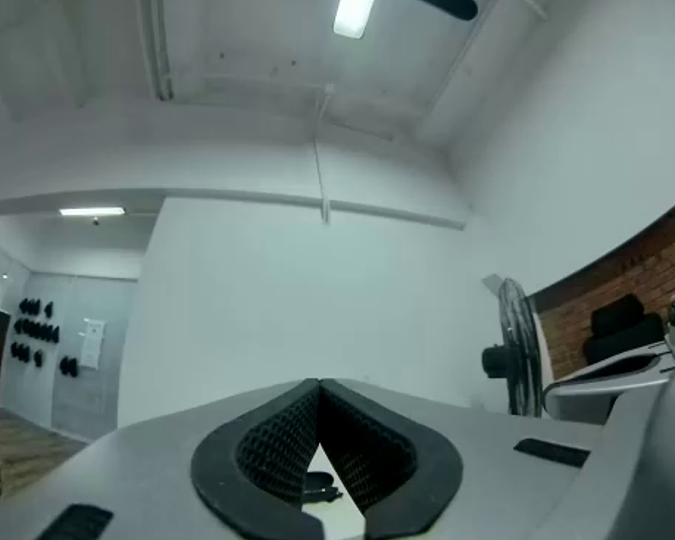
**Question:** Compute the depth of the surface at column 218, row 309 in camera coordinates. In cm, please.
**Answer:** 94.8 centimetres.

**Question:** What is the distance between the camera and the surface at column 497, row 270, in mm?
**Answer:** 1555 millimetres.

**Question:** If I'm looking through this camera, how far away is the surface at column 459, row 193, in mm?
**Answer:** 1939 millimetres.

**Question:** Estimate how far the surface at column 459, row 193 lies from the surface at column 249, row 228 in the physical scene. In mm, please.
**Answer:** 1886 millimetres.

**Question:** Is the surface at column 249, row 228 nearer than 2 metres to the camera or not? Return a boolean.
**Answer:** True

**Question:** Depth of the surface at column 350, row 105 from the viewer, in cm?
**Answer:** 173.5 centimetres.

